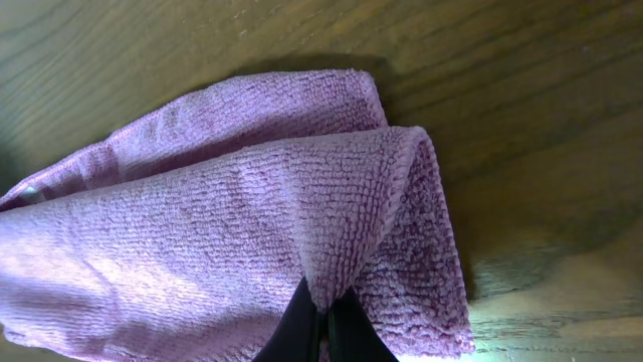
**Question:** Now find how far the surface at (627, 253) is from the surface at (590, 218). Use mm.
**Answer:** 12

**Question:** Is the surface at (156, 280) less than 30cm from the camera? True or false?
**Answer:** True.

